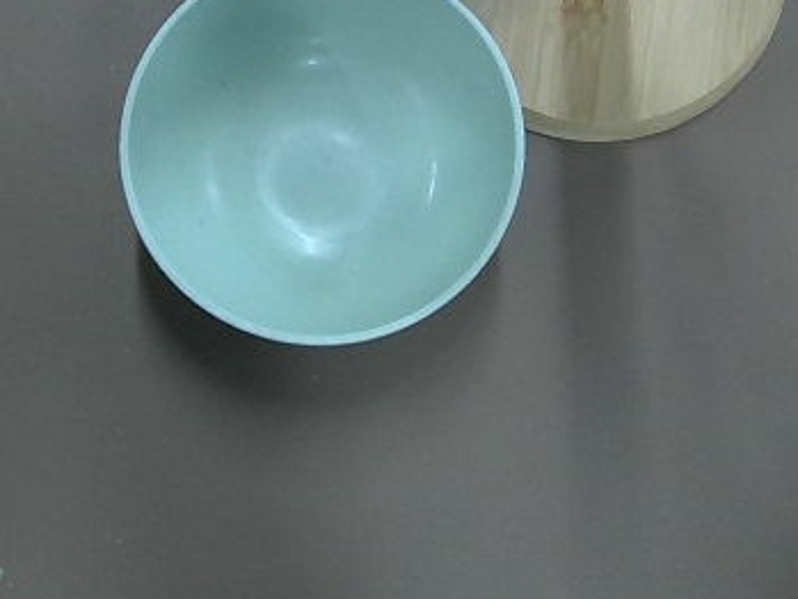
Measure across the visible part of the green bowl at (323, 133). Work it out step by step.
Real size ≈ 13.3 cm
Opposite edges: (122, 147), (522, 147)
Size in pixels = 522 - 122 = 400 px
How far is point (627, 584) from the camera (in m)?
0.377
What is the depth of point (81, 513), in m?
0.386
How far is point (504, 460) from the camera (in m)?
0.386
